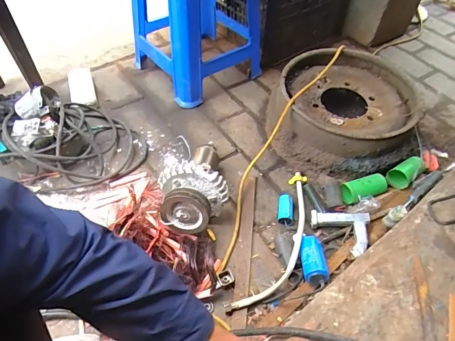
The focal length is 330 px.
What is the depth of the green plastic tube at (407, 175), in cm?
89.6
